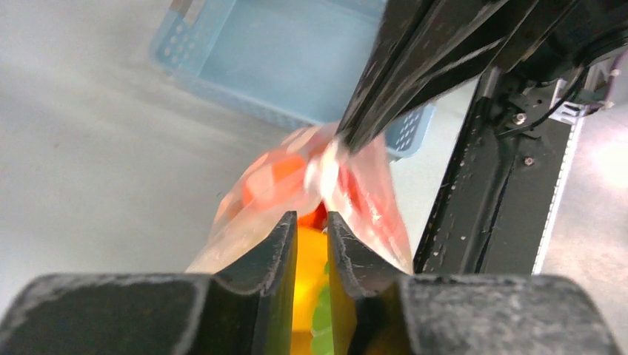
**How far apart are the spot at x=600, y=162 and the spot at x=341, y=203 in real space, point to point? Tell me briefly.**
About 42.7 cm apart.

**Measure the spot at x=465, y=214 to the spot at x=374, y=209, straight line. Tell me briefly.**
About 26.7 cm.

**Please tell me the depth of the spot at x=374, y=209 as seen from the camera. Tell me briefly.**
16.0 cm from the camera.

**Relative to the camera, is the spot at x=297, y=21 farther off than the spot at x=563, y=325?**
yes

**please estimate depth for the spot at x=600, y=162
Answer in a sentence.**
It's roughly 39.7 cm from the lens.

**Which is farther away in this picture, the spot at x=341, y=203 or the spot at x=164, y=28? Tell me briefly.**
the spot at x=164, y=28

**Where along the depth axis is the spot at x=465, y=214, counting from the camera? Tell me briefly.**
38.0 cm.

